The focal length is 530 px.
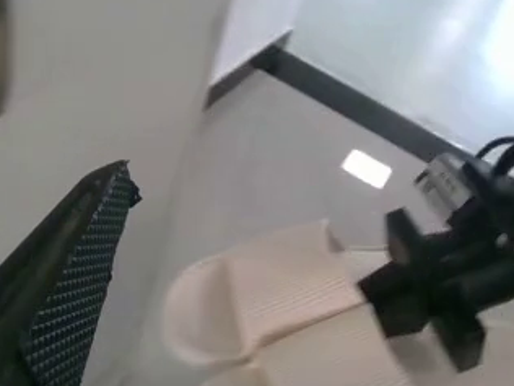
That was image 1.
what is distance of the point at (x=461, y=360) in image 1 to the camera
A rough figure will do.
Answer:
Somewhere near 33 centimeters.
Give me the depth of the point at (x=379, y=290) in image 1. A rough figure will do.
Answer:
Around 34 centimeters.
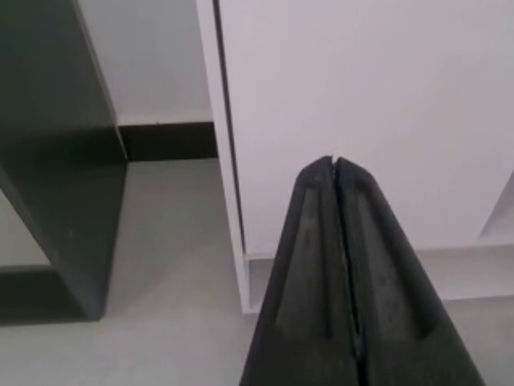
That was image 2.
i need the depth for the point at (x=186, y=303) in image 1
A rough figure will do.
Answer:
36 centimeters from the camera.
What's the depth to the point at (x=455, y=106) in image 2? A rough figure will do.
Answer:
It's 39 centimeters away.
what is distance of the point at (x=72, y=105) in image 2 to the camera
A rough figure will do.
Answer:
It's 61 centimeters away.
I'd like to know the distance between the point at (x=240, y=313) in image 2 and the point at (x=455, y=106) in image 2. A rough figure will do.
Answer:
approx 39 centimeters
